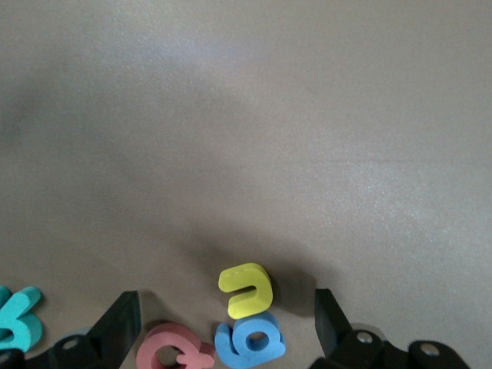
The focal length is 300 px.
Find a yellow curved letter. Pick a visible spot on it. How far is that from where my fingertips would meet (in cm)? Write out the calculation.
Where the fingertips would meet: pixel (228, 293), depth ≈ 16.4 cm
Yellow curved letter: pixel (264, 290), depth ≈ 14.6 cm
Ahead = object depth − fingertip depth = 14.6 − 16.4 = -1.8 cm
Right of the fingertips ≈ 1.9 cm
Down from the fingertips ≈ -0.8 cm
Straight-line distance = √(ahead² + right² + down²) = √((-1.8)² + 1.9² + (-0.8)²) = 2.7 cm
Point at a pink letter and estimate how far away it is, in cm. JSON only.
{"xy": [173, 347], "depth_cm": 15.4}
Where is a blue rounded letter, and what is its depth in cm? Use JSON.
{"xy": [250, 341], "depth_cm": 15.2}
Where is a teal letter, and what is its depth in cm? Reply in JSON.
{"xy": [19, 323], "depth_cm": 14.9}
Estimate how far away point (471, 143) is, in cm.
14.3
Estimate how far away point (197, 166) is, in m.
0.146
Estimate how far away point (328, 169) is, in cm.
14.5
